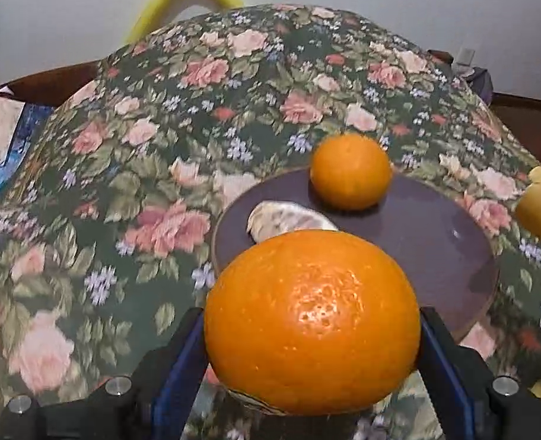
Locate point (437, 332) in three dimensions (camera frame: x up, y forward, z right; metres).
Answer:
(-0.032, 0.093, 0.047)

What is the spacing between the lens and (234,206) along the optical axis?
0.892 ft

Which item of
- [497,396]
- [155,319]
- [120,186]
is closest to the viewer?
[497,396]

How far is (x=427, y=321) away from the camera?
9.9 cm

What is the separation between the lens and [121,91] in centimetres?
44.2

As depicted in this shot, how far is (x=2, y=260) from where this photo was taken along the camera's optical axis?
0.215m

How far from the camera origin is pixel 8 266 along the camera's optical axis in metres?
0.207

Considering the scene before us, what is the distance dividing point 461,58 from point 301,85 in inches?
59.60

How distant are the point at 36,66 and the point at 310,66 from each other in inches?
52.26

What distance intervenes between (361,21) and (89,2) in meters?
1.081

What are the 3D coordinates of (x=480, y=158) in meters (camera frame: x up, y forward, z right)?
(0.070, 0.354, 0.231)

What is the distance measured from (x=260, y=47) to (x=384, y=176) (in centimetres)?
29.3

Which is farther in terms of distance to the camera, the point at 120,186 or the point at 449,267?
the point at 120,186

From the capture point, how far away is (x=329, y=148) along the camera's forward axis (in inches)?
10.84

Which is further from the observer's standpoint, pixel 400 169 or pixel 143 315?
pixel 400 169

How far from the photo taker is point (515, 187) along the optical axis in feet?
1.071

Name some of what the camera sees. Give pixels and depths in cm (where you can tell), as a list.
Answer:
- pomelo wedge [289, 220]
- large orange [311, 321]: 8.4 cm
- dark plate [438, 247]: 24.3 cm
- floral cloth [88, 205]: 24.7 cm

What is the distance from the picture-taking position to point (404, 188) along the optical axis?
0.948ft
